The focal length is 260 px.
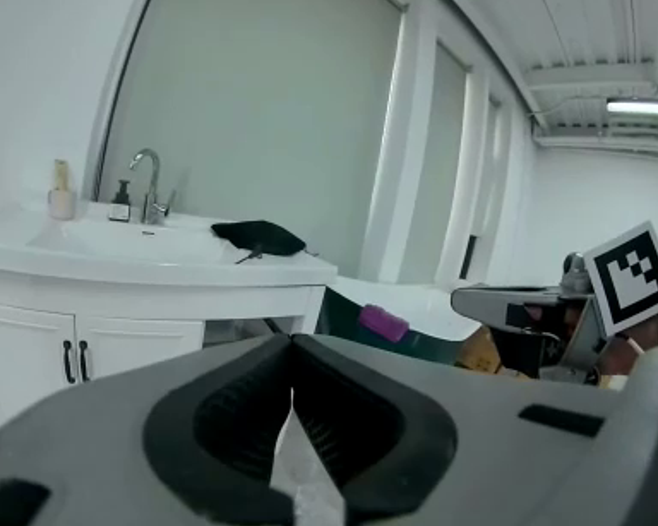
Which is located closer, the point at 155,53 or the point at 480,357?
the point at 155,53

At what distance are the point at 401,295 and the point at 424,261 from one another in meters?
0.717

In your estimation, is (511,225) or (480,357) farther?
(511,225)

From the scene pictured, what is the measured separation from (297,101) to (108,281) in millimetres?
1193

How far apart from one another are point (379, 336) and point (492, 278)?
252.0 cm

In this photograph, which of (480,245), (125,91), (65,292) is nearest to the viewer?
(65,292)

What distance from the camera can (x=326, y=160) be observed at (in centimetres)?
136.8

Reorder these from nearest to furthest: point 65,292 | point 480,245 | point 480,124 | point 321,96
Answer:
point 65,292
point 321,96
point 480,124
point 480,245

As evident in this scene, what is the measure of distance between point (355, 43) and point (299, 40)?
42.1 centimetres

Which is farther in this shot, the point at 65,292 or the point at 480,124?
the point at 480,124

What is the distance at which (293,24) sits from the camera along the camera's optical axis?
999 millimetres

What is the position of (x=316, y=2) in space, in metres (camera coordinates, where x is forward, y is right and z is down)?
(1.017, -0.012, -1.455)

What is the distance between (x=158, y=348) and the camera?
52.1 centimetres

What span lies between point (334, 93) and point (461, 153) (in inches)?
55.76

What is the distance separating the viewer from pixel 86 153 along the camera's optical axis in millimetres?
588

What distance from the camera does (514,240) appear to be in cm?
301.3

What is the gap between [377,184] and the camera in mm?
1621

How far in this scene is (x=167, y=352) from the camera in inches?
21.11

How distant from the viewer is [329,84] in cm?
123.7

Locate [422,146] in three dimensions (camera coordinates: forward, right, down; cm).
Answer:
(155.4, 62.9, -73.1)

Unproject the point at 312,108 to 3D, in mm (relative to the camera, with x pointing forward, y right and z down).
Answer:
(1222, -67, -818)

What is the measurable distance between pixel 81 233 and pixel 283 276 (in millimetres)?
649

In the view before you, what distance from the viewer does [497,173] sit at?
2.490 meters
